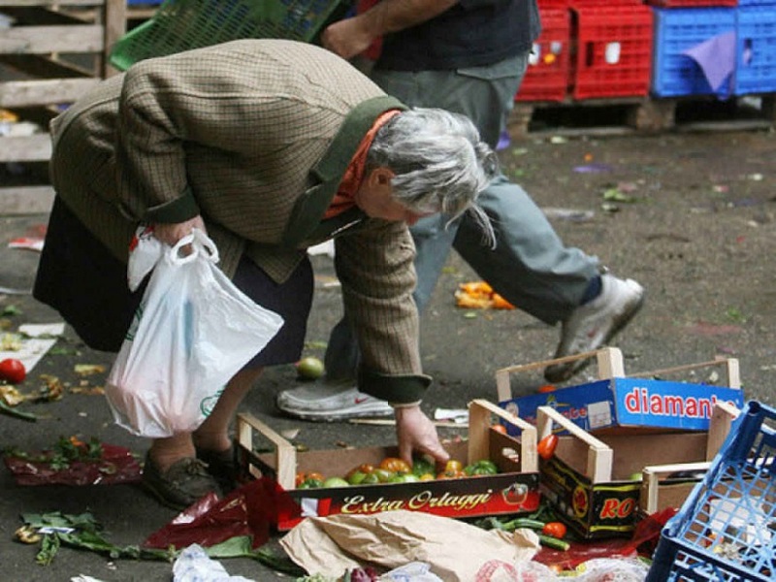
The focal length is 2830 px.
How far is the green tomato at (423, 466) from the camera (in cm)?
798.4
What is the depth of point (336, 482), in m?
7.67
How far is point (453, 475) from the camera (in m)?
7.79
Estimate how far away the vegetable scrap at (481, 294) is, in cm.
1173.4
